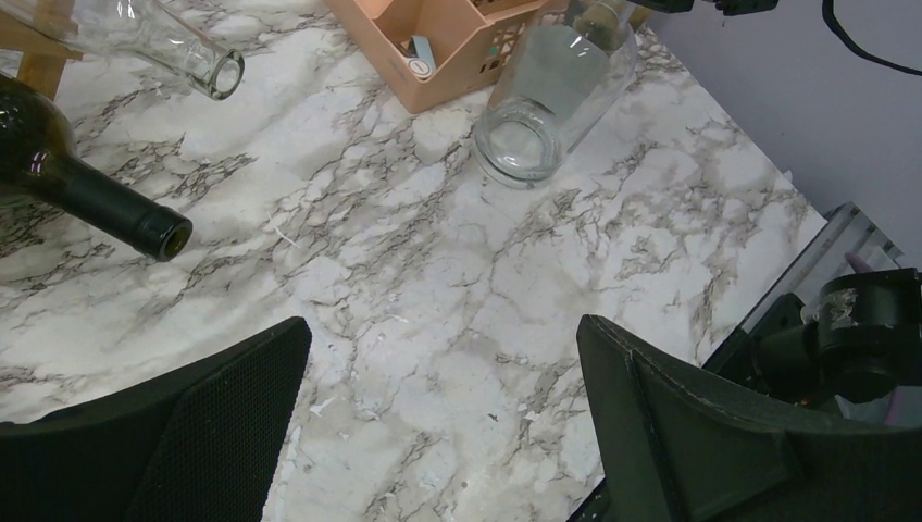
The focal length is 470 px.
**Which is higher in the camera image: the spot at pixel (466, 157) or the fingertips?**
In the camera image, the spot at pixel (466, 157) appears higher than the fingertips.

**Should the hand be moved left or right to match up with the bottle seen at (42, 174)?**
Left, judging by the image.

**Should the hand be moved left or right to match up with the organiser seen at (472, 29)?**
Right, judging by the image.

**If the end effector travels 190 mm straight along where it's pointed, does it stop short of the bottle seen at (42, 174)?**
no

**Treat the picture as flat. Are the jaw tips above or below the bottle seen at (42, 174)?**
The jaw tips appear below the bottle seen at (42, 174) in the picture.

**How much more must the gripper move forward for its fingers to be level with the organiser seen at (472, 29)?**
Around 35.5 cm forward.

